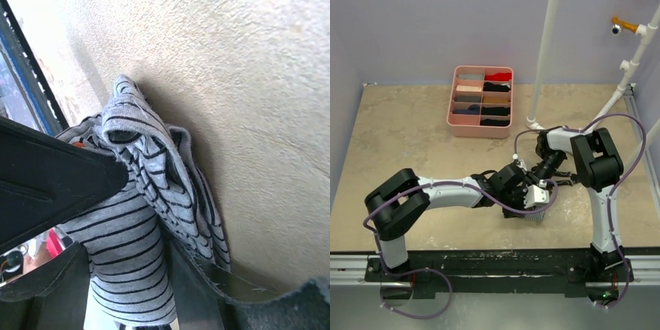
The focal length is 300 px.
<question>Which is the more faraway one, the underwear at pixel x=143, y=147 or the point at x=324, y=56?</question>
<answer>underwear at pixel x=143, y=147</answer>
<question>Now find how far the underwear at pixel x=143, y=147 is from the point at x=9, y=225. Use cm. Digits only.</question>
<answer>6.0</answer>
<question>Depth to the point at x=303, y=260, please. Use cm. Digits only.</question>
<answer>8.6</answer>
<question>Estimate the true distance between the point at x=303, y=260 and the point at x=186, y=206. Use cm. Digits only.</question>
<answer>3.8</answer>
<question>What's the camera depth reading for the point at x=18, y=101 (cm)? Digits only.</question>
<answer>42.5</answer>
<question>Quick one: depth of the point at x=260, y=249 (cm)? Digits only.</question>
<answer>10.1</answer>
<question>What's the camera's distance to the point at x=9, y=225 (cm)? Digits only.</question>
<answer>11.0</answer>
<question>What's the camera's distance to the point at x=186, y=206 (cm)? Digits only.</question>
<answer>10.5</answer>
